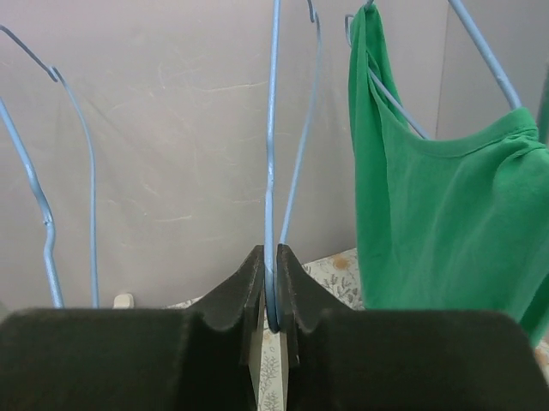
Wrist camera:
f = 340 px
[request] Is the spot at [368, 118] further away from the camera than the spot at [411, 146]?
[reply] Yes.
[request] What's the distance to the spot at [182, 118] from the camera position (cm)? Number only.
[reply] 48.0
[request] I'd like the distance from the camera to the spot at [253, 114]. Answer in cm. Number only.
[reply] 50.1
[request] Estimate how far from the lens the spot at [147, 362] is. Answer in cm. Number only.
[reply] 3.1
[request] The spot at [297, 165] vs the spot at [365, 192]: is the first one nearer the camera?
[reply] No.
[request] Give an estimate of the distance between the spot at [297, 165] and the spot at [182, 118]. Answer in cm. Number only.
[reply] 19.5
